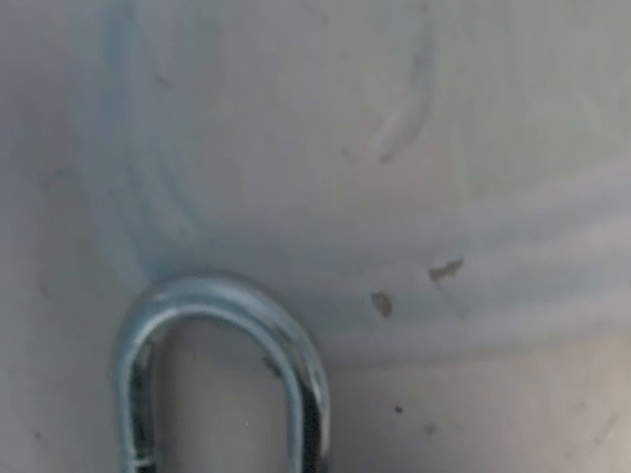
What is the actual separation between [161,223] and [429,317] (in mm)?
38

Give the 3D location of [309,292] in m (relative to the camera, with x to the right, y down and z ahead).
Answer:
(-0.001, 0.008, 0.077)

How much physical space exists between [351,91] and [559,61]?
24 mm

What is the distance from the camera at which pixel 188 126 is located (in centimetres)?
7.6

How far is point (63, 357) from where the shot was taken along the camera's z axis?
8.7 cm

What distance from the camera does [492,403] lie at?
7.4 cm

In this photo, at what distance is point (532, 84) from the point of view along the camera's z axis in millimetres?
67

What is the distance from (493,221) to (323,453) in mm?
38

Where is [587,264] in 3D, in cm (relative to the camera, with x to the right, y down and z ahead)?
(3.4, 0.4, 6.9)

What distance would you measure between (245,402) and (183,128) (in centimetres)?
3.6

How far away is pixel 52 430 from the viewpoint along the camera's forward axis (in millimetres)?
91

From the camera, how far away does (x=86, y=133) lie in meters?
0.079

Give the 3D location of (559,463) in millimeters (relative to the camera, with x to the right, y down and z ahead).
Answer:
(35, 30, 74)

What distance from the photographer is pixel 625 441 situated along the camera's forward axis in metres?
0.071

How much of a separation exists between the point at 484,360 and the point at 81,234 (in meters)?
0.057

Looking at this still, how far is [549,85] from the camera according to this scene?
0.217ft

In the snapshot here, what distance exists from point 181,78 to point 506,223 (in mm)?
43

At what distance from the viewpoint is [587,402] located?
0.234 ft
